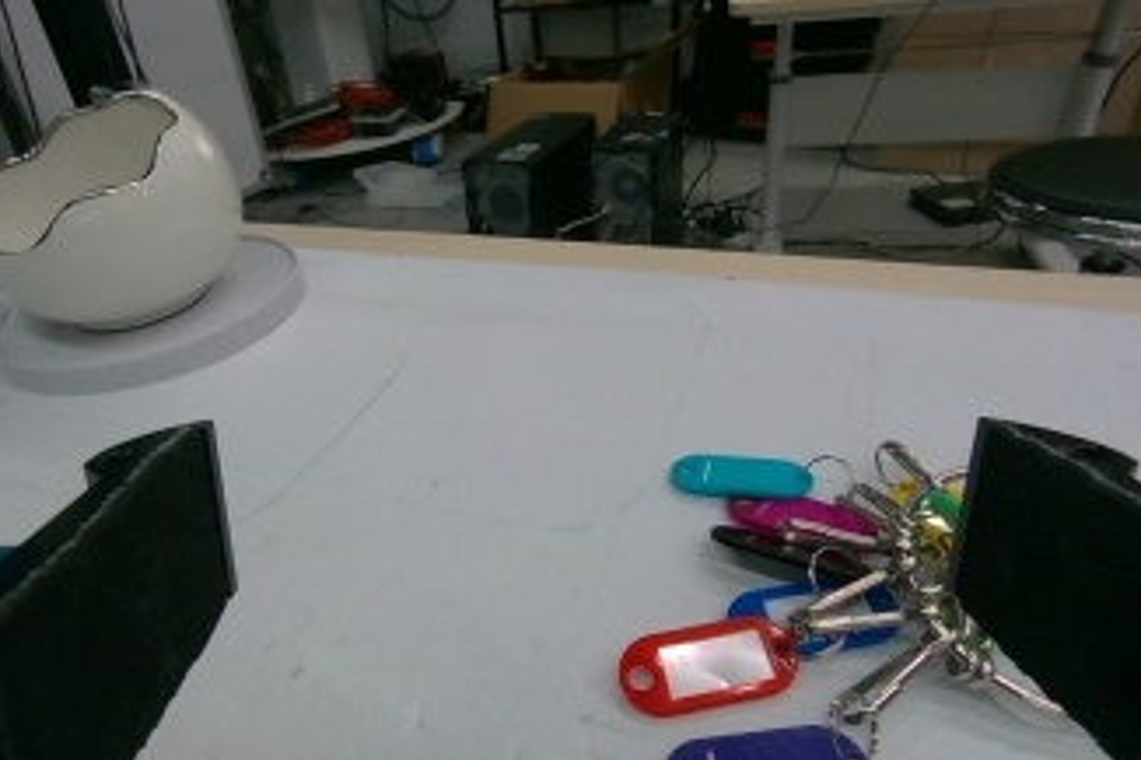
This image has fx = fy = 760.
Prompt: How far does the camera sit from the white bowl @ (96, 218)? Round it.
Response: 0.34 meters

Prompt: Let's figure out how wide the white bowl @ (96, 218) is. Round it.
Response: 0.12 meters

